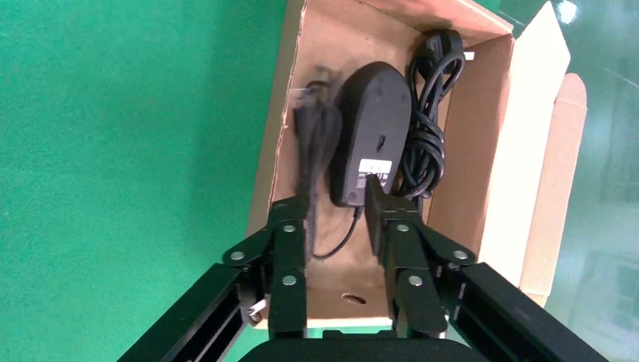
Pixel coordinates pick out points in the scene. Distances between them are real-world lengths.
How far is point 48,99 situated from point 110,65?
0.04 m

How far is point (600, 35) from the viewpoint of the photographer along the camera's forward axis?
0.41 m

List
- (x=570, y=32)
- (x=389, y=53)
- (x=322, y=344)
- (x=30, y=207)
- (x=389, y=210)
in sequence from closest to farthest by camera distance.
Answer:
(x=322, y=344) → (x=389, y=210) → (x=30, y=207) → (x=389, y=53) → (x=570, y=32)

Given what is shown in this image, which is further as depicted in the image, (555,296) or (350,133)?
(555,296)

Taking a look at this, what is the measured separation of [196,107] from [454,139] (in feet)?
0.71

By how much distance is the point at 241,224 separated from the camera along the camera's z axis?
0.741 feet

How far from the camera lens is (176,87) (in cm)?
20.1

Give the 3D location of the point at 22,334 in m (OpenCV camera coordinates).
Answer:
(-0.163, 0.081, 0.177)

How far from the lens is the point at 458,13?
23.6 cm

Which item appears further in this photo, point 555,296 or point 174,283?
point 555,296

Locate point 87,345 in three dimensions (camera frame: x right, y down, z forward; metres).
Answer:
(-0.137, 0.094, 0.191)

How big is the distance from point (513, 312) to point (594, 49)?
1.581 ft

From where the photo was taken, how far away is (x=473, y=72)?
280 mm

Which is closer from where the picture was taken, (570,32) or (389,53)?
(389,53)

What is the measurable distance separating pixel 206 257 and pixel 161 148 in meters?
0.07

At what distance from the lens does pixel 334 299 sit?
23.3 centimetres

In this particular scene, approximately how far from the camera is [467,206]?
0.923 feet

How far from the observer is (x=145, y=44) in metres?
0.19

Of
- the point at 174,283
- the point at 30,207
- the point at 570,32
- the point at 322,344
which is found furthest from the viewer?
the point at 570,32

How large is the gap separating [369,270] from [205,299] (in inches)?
8.34

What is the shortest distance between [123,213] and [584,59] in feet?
1.68

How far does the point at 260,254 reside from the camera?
3.86 inches

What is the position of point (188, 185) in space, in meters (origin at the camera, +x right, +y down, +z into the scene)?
(-0.085, 0.000, 0.209)
